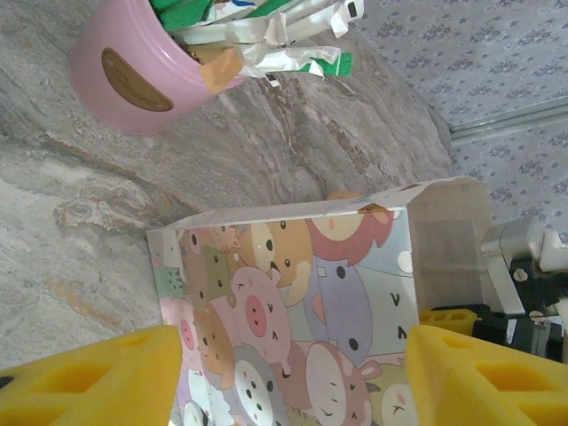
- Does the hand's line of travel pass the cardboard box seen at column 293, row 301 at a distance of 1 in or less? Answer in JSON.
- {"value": false}
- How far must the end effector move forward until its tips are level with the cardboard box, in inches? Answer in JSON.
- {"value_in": 2.8}
